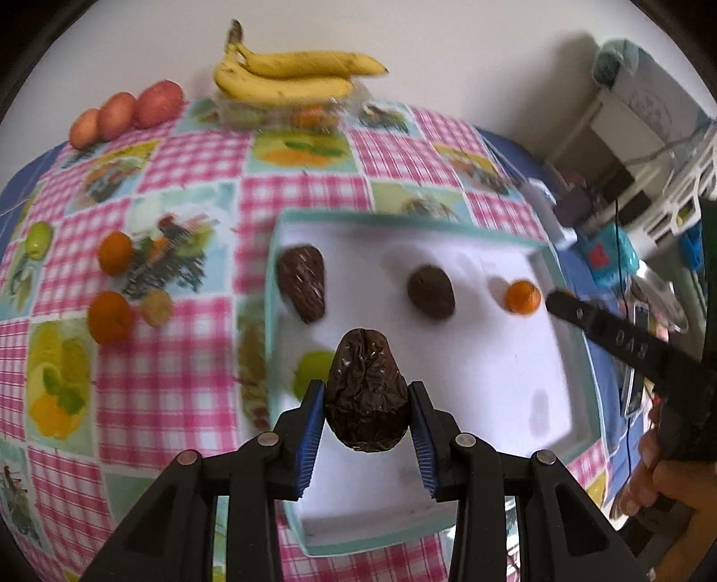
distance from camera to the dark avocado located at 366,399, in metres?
0.103 m
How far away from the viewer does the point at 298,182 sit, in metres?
0.238 m
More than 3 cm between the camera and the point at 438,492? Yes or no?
yes
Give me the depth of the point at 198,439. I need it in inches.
5.7 in
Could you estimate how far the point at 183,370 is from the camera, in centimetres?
15.9 cm
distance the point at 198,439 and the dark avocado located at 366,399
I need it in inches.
5.0 in
